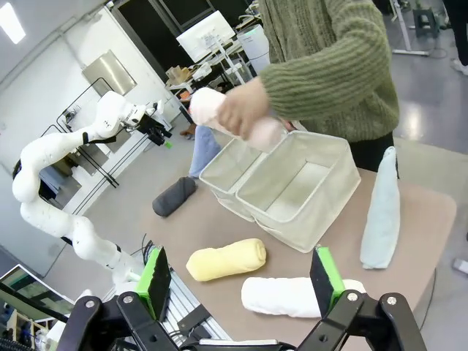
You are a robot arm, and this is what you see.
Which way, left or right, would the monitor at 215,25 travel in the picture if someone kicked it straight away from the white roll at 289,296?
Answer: left
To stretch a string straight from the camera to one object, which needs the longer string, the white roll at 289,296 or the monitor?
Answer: the monitor
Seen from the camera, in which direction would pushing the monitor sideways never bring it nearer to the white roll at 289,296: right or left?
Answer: left
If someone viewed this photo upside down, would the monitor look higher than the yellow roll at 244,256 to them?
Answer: no
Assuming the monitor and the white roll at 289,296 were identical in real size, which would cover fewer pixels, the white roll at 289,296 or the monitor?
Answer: the monitor
